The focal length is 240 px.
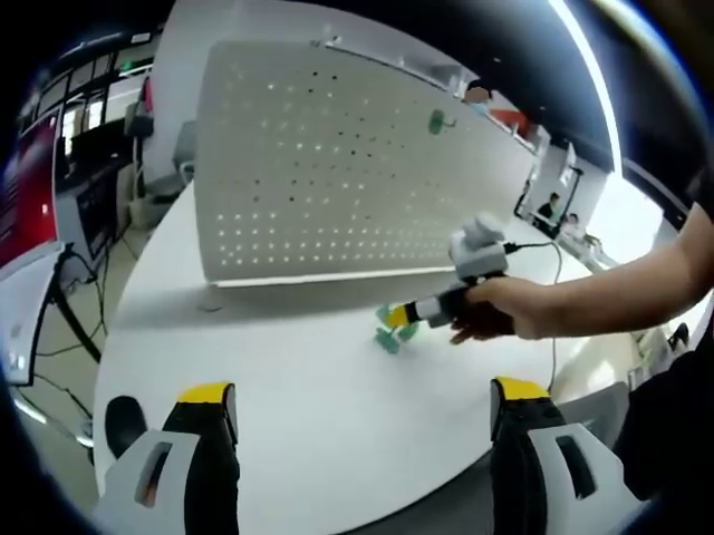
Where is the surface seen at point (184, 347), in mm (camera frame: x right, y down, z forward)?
(-237, 100, 244)

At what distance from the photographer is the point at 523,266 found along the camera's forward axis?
76.1 cm

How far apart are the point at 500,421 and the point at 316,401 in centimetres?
22.5

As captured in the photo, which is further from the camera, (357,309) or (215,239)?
(357,309)

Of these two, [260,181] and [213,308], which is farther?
[213,308]

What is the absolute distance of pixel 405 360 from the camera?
32.4 centimetres

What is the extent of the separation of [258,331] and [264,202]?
180 mm

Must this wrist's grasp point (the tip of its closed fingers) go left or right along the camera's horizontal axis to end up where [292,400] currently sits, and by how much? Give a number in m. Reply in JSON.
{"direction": "left", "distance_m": 0.076}

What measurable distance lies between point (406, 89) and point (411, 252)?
31.2cm

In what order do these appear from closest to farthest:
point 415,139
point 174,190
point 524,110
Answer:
point 415,139 → point 174,190 → point 524,110

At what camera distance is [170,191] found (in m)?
1.27

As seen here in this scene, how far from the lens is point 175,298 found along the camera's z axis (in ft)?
0.98

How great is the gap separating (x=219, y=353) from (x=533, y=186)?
5.39m

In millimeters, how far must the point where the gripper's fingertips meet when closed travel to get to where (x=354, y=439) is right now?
163

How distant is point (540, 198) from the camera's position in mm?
3618

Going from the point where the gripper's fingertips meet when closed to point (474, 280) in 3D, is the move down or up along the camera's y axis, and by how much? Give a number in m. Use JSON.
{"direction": "up", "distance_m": 0.042}

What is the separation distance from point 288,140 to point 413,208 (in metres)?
0.25

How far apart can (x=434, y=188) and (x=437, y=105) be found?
15.5 cm

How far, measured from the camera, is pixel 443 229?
1.560 ft

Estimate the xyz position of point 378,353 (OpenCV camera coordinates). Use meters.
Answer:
(0.026, 0.116, 0.325)

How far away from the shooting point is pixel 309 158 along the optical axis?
0.29 metres

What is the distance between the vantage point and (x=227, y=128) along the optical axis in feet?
0.70

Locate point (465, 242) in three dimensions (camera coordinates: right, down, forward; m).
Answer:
(0.123, -0.036, 0.258)

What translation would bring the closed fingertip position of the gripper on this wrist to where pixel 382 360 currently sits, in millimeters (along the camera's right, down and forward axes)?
(32, 72, 192)

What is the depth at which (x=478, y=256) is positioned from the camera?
0.24 metres

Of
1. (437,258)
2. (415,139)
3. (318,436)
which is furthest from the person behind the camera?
(437,258)

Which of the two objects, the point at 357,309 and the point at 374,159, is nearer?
the point at 374,159
